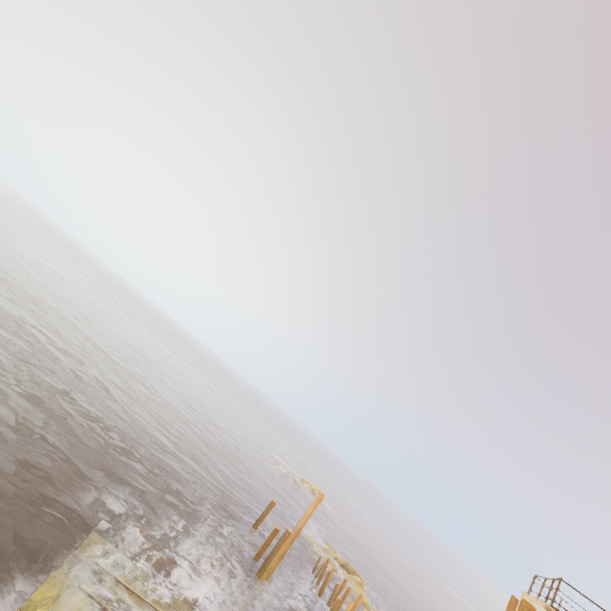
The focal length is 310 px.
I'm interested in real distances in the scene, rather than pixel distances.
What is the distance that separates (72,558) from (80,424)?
444 inches

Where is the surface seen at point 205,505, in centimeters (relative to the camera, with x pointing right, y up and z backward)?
(-701, -1405, -2145)

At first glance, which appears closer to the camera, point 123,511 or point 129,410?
point 123,511

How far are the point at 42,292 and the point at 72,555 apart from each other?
43.5 metres

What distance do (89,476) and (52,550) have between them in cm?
516

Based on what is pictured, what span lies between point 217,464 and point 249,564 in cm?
1499

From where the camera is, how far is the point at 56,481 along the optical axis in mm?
13344

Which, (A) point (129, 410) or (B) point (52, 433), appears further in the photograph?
(A) point (129, 410)

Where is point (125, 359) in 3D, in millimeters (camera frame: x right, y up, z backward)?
(-24869, -7454, -42219)

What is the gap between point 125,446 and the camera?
20578 mm

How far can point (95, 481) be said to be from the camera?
15227 mm

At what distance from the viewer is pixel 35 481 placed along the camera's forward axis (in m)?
12.5

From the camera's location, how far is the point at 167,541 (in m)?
14.2

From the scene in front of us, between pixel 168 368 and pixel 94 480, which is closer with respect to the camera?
pixel 94 480

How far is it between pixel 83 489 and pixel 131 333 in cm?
5978

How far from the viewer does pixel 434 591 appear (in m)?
58.4

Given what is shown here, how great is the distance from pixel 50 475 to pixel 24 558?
14.8 ft

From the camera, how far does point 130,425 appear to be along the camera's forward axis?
24.1m

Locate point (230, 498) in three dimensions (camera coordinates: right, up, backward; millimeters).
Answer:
(-6317, -16295, -25750)

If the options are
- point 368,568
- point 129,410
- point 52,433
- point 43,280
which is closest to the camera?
point 52,433

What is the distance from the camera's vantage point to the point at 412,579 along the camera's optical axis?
52531 mm

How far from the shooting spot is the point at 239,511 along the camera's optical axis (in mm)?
24781

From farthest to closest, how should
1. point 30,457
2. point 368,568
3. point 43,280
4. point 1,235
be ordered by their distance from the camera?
point 1,235 > point 43,280 > point 368,568 > point 30,457
